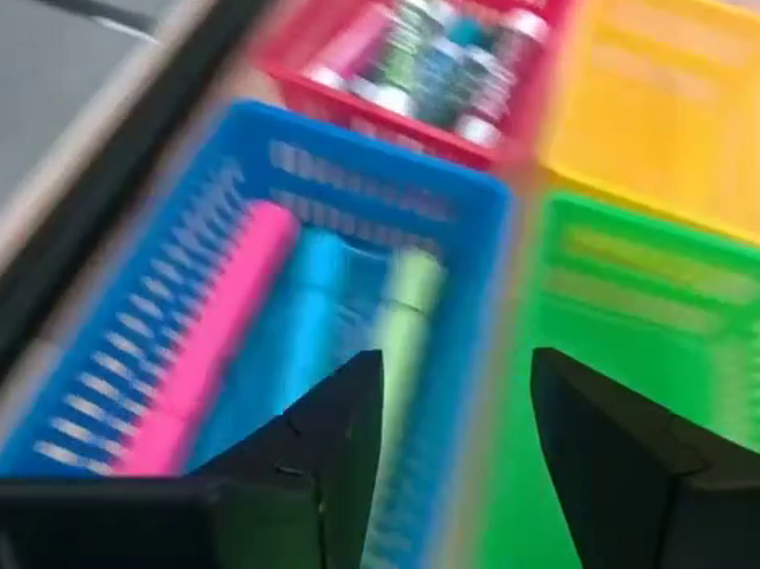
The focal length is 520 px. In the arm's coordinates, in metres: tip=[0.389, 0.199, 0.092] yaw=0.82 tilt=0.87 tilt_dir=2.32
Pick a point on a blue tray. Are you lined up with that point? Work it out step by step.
Blue tray: at (267, 312)
Where the gripper would land, going straight down: (434, 438)
Offset right in the picture ≈ -0.064 m
Offset up in the picture ≈ 0.058 m
Picture right, in the arm's axes = (cos(yaw), sin(yaw)) = (cos(0.82), sin(0.82)) = (0.682, 0.731)
Picture up, in the arm's axes = (-sin(yaw), cos(yaw)) = (-0.731, 0.682)
Move = offset right · picture right + offset up · picture up = -0.064 · (0.682, 0.731) + 0.058 · (-0.731, 0.682) = (-0.086, -0.007) m
New position = tip + move = (0.389, 0.199) + (-0.086, -0.007) = (0.303, 0.192) m
Distance to move = √((-0.086)² + (-0.007)²) = 0.086 m
Lined up (within 0.02 m)? 0.086 ≥ 0.02, so no
